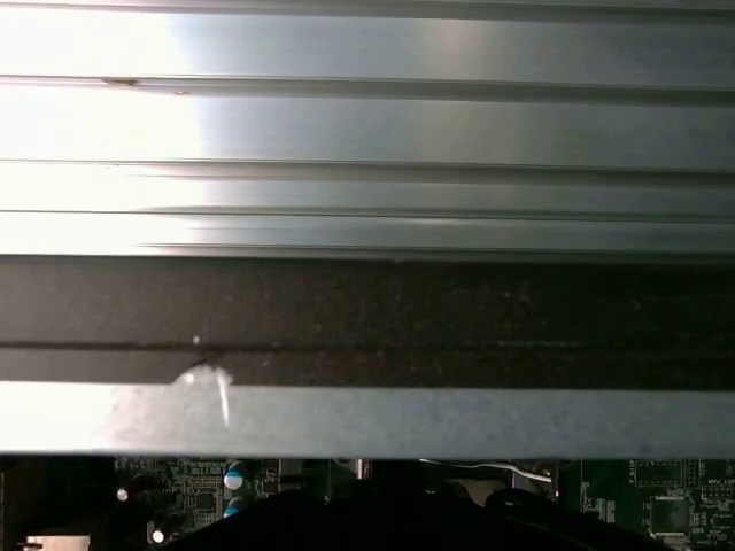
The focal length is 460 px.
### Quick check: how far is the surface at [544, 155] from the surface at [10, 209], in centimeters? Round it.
About 26 centimeters, straight-line.

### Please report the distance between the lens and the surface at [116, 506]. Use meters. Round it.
That's 0.18 meters.

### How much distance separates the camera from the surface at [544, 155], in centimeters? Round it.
Close to 22 centimeters.

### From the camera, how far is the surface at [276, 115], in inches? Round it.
That's 8 inches.

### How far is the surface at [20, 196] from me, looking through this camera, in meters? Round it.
It's roughly 0.21 meters from the lens.

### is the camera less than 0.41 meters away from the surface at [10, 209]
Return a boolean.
True

